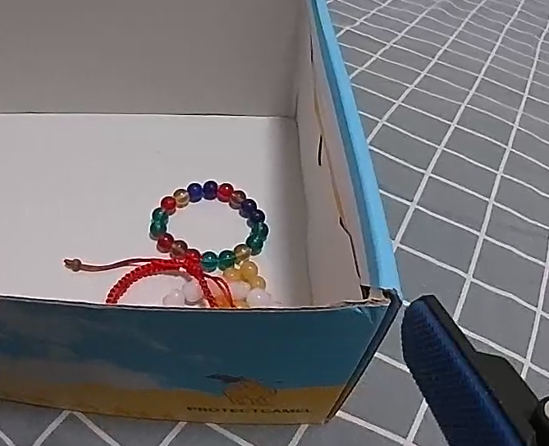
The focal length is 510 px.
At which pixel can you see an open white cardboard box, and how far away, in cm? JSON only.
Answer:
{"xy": [157, 363], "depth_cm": 16.5}

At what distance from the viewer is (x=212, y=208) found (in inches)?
12.06

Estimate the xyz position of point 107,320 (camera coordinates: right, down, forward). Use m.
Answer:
(-0.048, 0.030, 0.141)

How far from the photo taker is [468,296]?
27.6 centimetres

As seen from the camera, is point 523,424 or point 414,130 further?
point 414,130

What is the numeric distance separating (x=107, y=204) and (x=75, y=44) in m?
0.115

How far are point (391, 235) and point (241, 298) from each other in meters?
0.103

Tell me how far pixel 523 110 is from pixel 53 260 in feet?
1.343

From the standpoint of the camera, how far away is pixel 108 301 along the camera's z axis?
25.8cm

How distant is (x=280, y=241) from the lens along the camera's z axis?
0.294 metres

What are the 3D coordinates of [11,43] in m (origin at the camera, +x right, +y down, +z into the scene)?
(-0.183, -0.124, 0.304)

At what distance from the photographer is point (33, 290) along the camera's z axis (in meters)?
0.257

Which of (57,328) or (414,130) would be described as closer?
(57,328)

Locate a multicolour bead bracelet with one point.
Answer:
[208, 223]

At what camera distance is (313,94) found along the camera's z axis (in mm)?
260

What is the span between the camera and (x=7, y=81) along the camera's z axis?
327mm

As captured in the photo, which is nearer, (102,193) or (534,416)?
(534,416)

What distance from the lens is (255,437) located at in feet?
0.724

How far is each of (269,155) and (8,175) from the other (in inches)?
7.09
